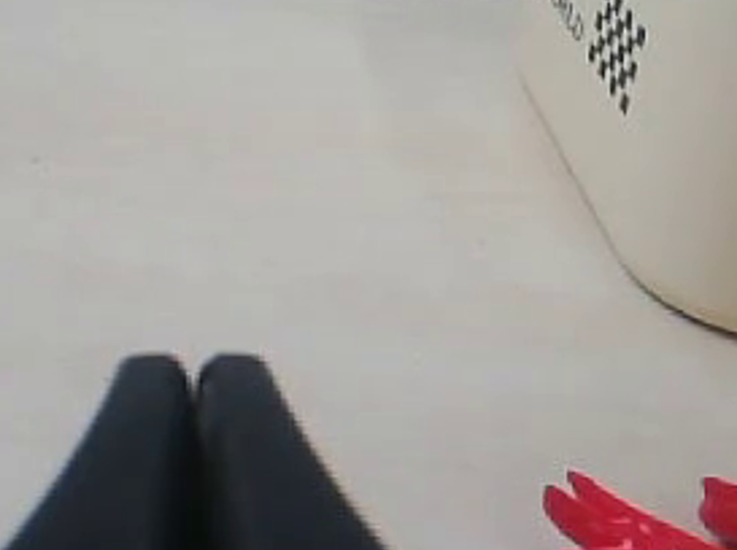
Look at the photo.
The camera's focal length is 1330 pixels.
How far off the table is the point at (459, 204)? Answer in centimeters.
About 0.0cm.
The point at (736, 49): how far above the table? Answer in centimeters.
About 11.0cm.
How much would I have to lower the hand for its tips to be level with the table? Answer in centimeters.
About 19.3cm.
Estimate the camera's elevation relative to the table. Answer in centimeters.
About 27.8cm.
